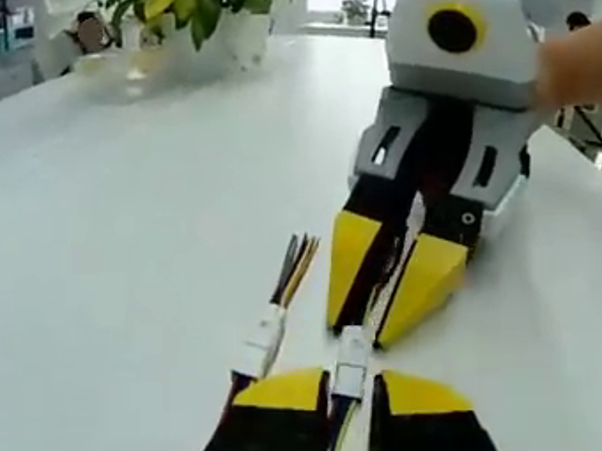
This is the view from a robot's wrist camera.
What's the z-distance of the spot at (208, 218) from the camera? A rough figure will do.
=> 223 mm
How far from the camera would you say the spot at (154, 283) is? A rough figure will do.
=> 171 mm
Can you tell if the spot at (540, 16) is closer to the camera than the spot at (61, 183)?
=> Yes
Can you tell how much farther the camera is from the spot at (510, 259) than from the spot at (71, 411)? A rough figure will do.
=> 72 mm
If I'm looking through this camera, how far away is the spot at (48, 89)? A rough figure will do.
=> 736 mm
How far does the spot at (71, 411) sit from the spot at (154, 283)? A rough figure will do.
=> 77 mm
